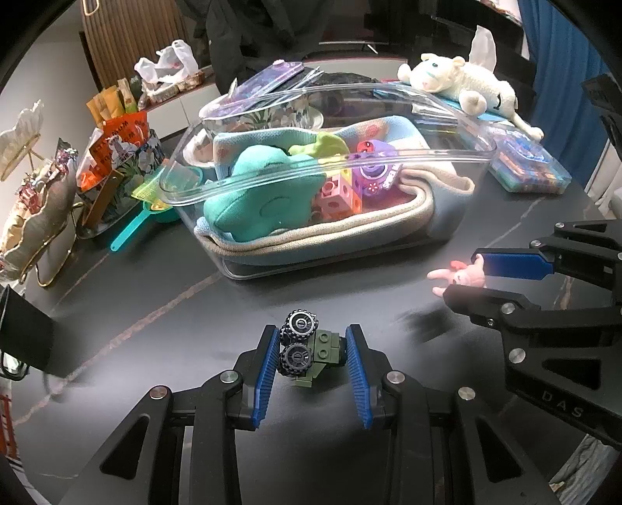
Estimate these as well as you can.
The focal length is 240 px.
[request] Please tell me the depth of point (359, 353) as seen from the camera.
[reply] 3.7in
[request] Tell me the distance from the viewpoint to point (226, 101).
[reply] 10.0in
[request] Compare the depth of point (349, 214) and point (296, 168); which is closer to the camera?
[reply] point (296, 168)
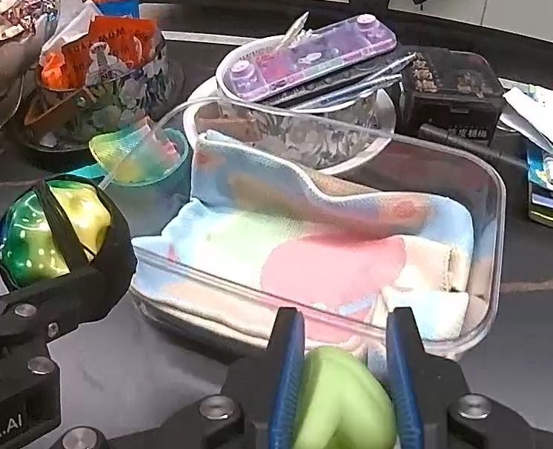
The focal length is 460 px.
[request] Please tell me the depth of point (476, 24) as seen from the camera.
[reply] 46.1in
[request] Tell me the distance from the viewpoint to point (548, 324).
[reply] 11.3in
[request] Compare the depth of point (272, 12) and point (281, 113); which is closer to the camera?
[reply] point (281, 113)
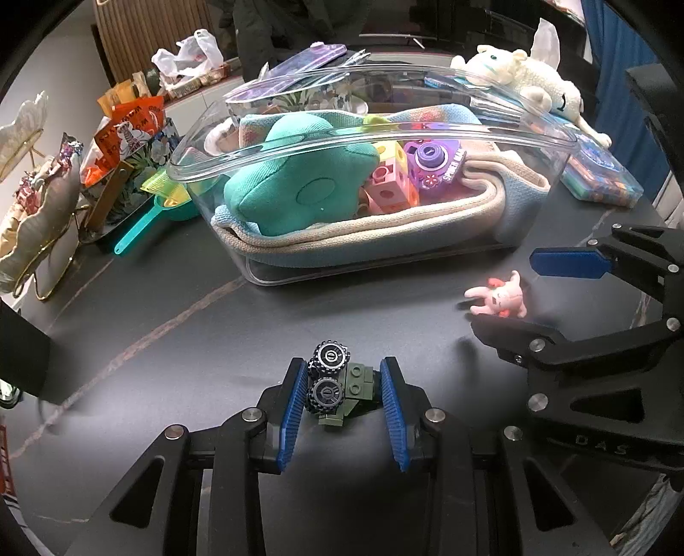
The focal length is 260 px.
[request] Please tell me the depth of point (477, 219) as seen from the camera.
[reply] 5.2in
[request] Tell me the distance from the viewpoint to point (265, 348).
[reply] 5.8in
[request] Compare the depth of point (467, 303) and point (427, 441); which is closer to the camera?
[reply] point (427, 441)
